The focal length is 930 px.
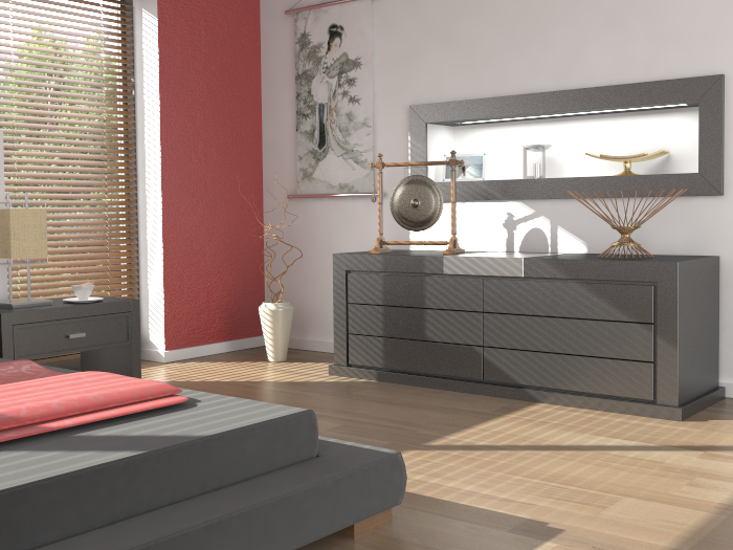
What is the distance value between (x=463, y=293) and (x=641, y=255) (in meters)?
0.79

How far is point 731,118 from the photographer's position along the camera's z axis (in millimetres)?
3968

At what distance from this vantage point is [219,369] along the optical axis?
483cm

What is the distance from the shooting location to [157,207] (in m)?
5.03

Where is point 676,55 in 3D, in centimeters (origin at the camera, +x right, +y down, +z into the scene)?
(135, -96, 408)

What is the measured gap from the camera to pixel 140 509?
194 centimetres

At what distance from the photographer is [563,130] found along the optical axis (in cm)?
469

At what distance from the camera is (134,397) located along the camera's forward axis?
2361mm

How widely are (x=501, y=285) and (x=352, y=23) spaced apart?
6.28 feet

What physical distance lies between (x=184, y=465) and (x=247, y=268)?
11.7 feet

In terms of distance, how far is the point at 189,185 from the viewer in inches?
203

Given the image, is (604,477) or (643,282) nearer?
(604,477)

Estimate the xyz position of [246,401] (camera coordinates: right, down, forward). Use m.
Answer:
(-0.32, 0.34, 2.48)

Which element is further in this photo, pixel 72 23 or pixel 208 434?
pixel 72 23

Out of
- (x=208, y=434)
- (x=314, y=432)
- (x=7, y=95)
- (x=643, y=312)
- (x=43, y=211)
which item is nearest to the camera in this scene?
(x=208, y=434)

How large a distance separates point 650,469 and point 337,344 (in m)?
1.99

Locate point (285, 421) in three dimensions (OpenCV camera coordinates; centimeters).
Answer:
(-20, 36, 229)

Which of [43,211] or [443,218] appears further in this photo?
[443,218]

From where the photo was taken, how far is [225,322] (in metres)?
5.42

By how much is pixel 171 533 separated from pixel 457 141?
3.59m

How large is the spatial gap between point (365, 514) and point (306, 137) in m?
3.38

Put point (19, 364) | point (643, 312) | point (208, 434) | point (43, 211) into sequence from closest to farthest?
point (208, 434) < point (19, 364) < point (643, 312) < point (43, 211)

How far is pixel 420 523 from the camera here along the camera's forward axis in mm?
2439
